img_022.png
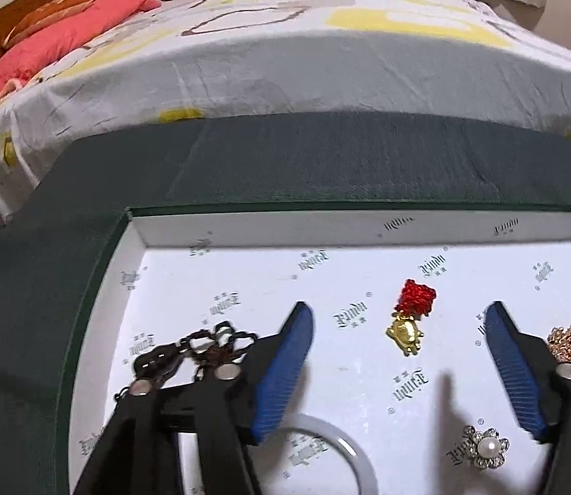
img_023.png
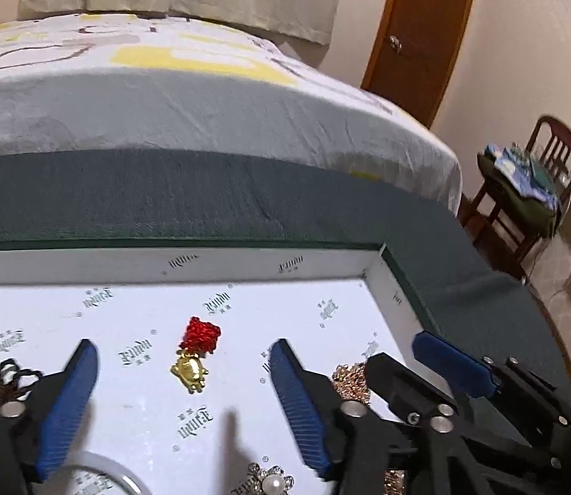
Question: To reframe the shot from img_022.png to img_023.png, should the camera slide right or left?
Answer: Right

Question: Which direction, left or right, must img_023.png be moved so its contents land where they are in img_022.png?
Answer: Right

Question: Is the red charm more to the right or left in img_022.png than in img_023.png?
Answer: Right

